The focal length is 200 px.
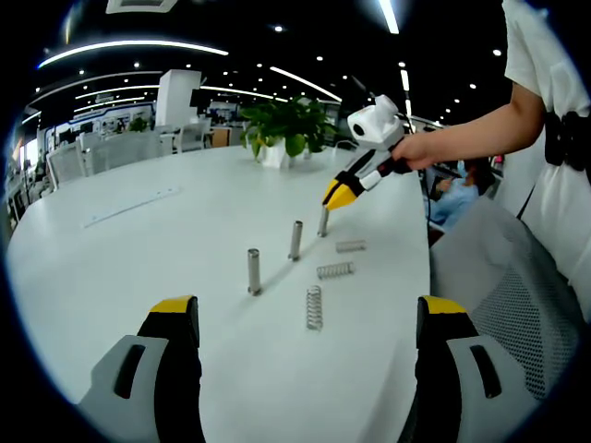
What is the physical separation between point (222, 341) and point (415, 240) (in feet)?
1.292

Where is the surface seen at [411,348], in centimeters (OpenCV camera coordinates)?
(11.6, 14.2, 14.9)

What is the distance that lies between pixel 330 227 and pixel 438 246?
0.752 feet

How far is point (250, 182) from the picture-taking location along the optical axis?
1.822 feet

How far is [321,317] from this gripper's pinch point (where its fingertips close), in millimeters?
90

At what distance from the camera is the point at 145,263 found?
0.201m

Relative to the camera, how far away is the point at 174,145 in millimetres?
2453

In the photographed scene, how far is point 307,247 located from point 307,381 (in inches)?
8.04

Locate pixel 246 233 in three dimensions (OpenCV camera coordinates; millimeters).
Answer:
(-94, 29, 315)

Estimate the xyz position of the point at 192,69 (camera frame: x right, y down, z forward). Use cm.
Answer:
(-327.2, -433.6, 386.3)

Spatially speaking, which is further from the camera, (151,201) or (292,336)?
(151,201)

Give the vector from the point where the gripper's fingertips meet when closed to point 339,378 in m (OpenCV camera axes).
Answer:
(0.028, 0.084, 0.008)

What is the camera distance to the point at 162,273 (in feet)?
0.645

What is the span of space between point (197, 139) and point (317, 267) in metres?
3.298

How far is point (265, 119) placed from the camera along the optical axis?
645 millimetres

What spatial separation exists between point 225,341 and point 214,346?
12 millimetres

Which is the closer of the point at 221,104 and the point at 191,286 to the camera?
the point at 191,286

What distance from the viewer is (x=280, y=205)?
43.4 centimetres

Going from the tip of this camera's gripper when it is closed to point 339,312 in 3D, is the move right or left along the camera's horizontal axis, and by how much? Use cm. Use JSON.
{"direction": "right", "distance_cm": 3.7}

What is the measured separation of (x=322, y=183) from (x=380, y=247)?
1.188 feet

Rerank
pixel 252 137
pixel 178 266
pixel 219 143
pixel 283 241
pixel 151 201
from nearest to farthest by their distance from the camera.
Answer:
pixel 178 266 < pixel 283 241 < pixel 151 201 < pixel 252 137 < pixel 219 143

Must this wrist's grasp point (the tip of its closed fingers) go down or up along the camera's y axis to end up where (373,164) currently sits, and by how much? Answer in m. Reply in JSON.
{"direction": "up", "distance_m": 0.137}

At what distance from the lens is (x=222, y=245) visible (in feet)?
0.906

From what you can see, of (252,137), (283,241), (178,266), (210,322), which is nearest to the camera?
(210,322)

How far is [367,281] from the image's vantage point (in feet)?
0.811

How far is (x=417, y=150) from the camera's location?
25.9 cm

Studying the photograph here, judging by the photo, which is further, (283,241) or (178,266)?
(283,241)
